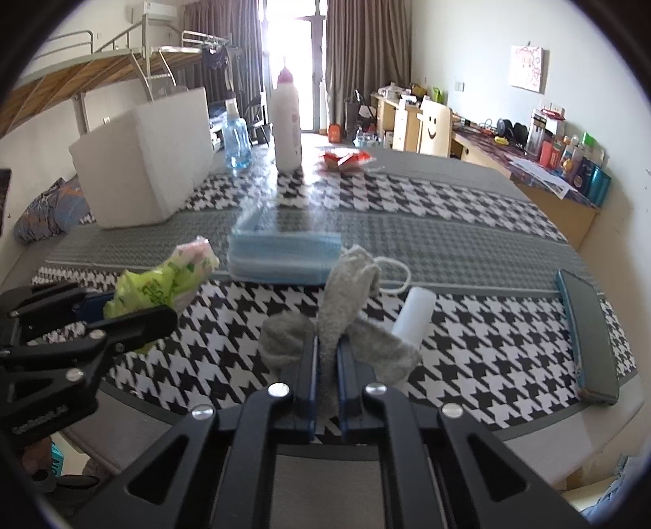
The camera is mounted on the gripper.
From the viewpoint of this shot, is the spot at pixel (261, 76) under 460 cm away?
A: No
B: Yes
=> B: Yes
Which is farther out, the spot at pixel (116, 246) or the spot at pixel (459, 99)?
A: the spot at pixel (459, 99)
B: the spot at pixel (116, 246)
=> A: the spot at pixel (459, 99)
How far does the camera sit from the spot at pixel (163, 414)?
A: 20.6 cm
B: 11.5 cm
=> B: 11.5 cm
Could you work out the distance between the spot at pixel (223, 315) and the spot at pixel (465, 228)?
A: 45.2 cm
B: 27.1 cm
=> B: 27.1 cm
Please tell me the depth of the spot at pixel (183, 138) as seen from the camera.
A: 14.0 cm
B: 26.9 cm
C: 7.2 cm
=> B: 26.9 cm
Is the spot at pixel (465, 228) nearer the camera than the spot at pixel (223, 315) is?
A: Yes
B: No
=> B: No
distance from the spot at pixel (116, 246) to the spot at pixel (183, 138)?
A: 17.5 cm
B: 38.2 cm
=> A: 17.5 cm
